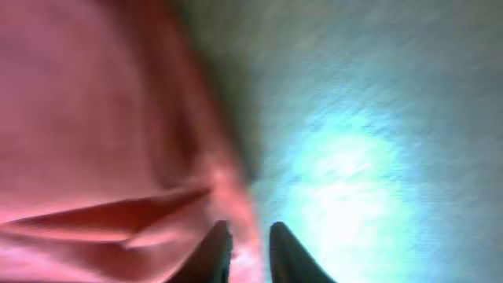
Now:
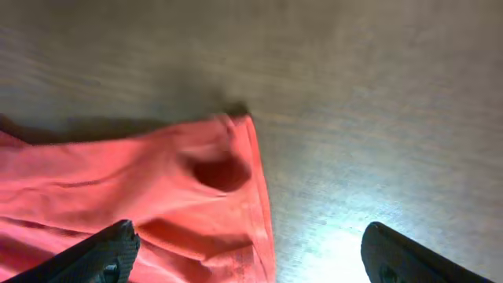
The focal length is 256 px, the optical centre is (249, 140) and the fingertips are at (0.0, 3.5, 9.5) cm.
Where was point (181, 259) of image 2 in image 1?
[90, 246]
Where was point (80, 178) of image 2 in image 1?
out of view
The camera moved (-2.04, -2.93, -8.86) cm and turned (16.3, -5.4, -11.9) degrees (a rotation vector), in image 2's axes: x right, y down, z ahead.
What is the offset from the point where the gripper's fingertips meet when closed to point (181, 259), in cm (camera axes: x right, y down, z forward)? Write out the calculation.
In image 1: (90, 246)
Lens distortion: small
Corrected for the turn = (90, 246) rotated by (-16.3, 5.4, 11.9) degrees = (73, 295)
Shift in x = 73 - 181 = -108 px
Pixels from centre = 73 - 249 = -176 px
Depth = (focal length * move right - pixels from centre * move ahead) / shift = (256 * (-2.04) - (-176) * (-8.86)) / (-108) = (-522.24 - 1559.36) / (-108) = -2081.6 / (-108) = 19.3 cm
Right of the camera = (x - centre x) * depth / focal length = (181 - 249) * 19.3 / 256 = -5.1 cm
Down from the camera = (y - centre y) * depth / focal length = (259 - 140) * 19.3 / 256 = 9.0 cm
Offset = (right, down, depth) - fingertips = (-5.1, 9.0, 19.3) - (0.0, 3.5, 9.5) = (-5.1, 5.5, 9.8) cm
Between the fingers? no
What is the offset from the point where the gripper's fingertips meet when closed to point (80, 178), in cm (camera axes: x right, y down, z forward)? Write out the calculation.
In image 1: out of view, so can't triangulate
Depth by eye: about 18.5 cm
Right of the camera = (x - centre x) * depth / focal length = (80 - 249) * 18.5 / 256 = -12.2 cm
Down from the camera = (y - centre y) * depth / focal length = (178 - 140) * 18.5 / 256 = 2.7 cm
Offset = (right, down, depth) - fingertips = (-12.2, 2.7, 18.5) - (0.0, 3.5, 9.5) = (-12.2, -0.8, 9.0) cm
Between the fingers? no
